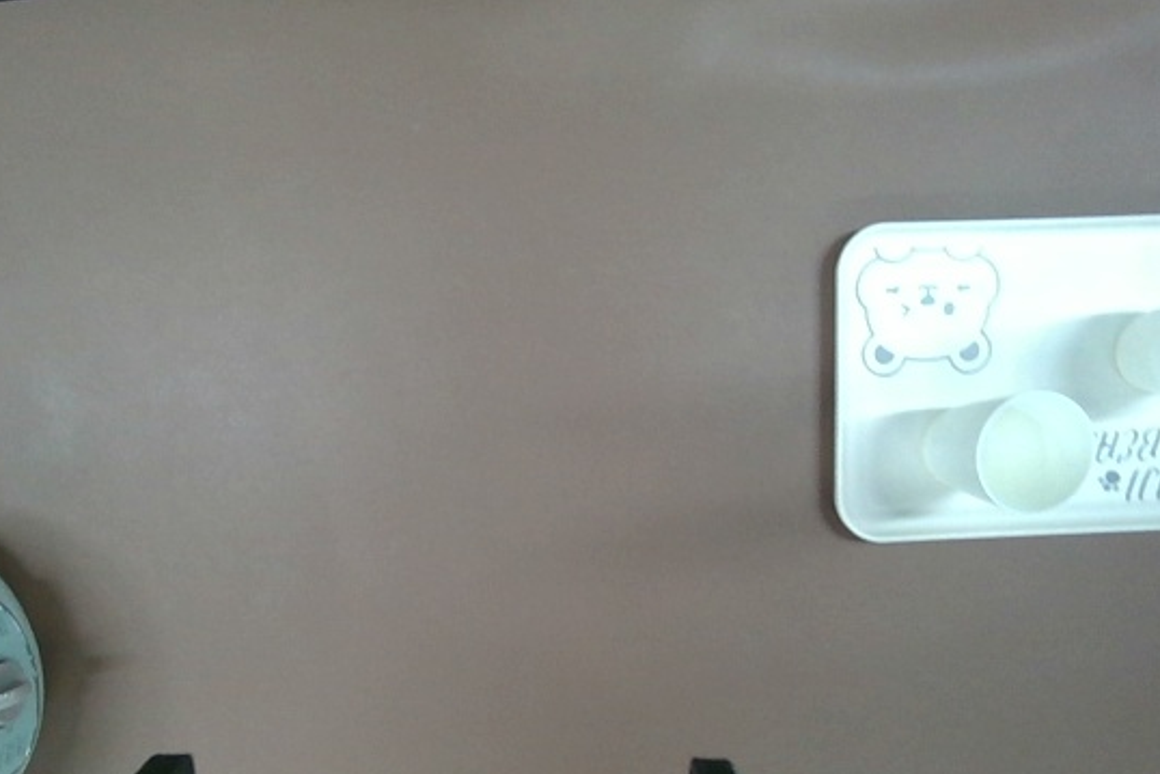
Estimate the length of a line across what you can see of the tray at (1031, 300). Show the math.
True size: about 22.3 cm
Edges: (1005, 220), (1005, 535)
Size in pixels = 535 - 220 = 315 px
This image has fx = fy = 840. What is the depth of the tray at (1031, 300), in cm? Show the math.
Distance = focal length * true size / size in pixels = 840 * 22.3 / 315 = 59.5 cm
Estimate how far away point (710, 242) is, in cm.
57.9
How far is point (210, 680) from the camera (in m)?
0.600
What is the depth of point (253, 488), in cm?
58.7
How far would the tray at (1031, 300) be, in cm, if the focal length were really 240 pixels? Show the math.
Distance = focal length * true size / size in pixels = 240 * 22.3 / 315 = 17.0 cm
